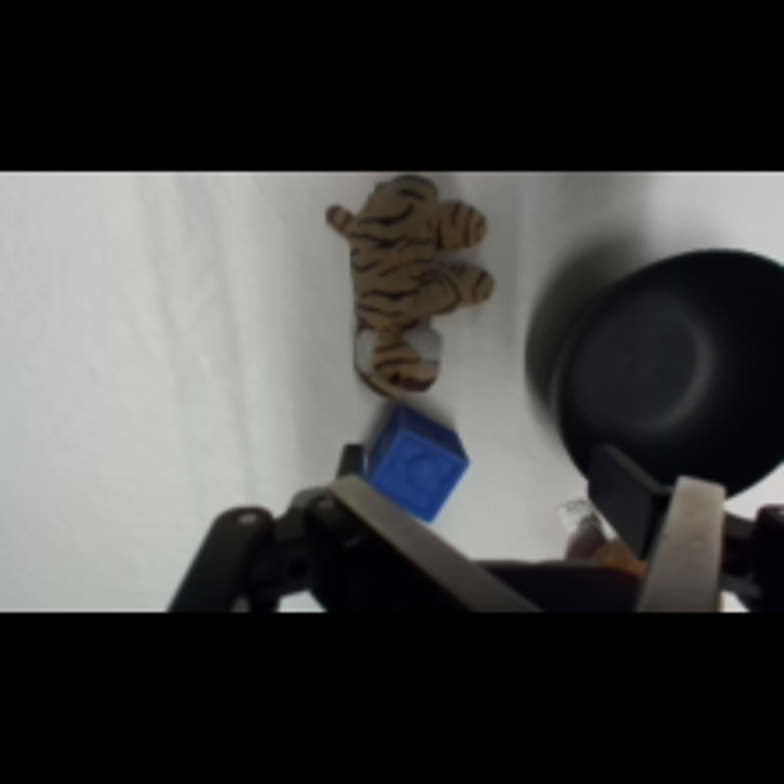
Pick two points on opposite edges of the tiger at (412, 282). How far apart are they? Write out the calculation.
Actual size ≈ 9.0 cm
Endpoints: (355, 294), (485, 269)
Apparent size = √((485 − 355)² + (294 − 269)²) = 132 px
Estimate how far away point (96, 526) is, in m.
0.35
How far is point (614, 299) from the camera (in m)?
0.31
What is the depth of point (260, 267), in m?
0.30
